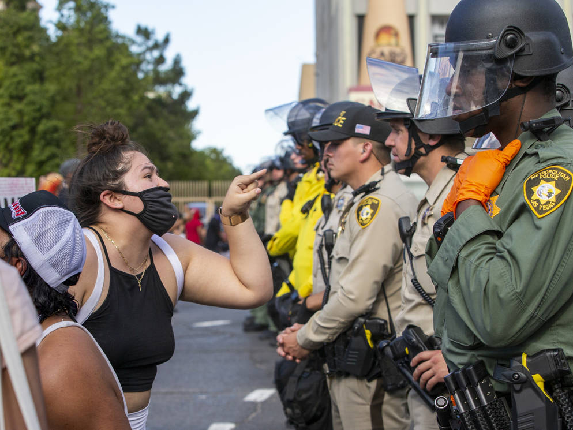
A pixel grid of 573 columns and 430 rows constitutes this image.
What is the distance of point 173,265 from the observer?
2.94m

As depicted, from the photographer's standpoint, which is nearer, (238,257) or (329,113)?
(238,257)

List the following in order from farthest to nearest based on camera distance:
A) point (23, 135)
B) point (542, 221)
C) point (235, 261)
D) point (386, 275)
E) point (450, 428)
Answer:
1. point (23, 135)
2. point (386, 275)
3. point (235, 261)
4. point (450, 428)
5. point (542, 221)

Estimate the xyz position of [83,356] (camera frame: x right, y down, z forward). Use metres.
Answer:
(-0.57, 0.40, 1.85)

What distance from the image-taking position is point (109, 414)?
1.90 m

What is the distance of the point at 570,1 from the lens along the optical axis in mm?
14252

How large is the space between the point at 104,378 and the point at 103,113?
3056 centimetres

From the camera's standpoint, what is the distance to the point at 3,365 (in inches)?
48.2

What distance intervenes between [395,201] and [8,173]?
25.8 metres

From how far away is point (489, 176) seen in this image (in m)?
2.08

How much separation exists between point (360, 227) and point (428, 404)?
113 centimetres

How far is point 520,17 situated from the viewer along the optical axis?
2.15 metres

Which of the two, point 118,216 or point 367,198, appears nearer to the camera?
point 118,216

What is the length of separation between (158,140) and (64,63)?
54.0 feet

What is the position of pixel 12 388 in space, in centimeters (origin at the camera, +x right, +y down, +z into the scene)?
(-51, 33, 123)

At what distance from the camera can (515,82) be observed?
7.15ft

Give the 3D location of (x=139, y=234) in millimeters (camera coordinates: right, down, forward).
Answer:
(-640, 83, 2862)

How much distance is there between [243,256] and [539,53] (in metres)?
1.55

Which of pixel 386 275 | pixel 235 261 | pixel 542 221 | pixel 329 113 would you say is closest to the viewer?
pixel 542 221

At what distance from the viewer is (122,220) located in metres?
2.86

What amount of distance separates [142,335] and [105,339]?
149 mm

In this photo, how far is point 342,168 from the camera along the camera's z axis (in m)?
4.31

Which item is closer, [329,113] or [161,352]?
[161,352]
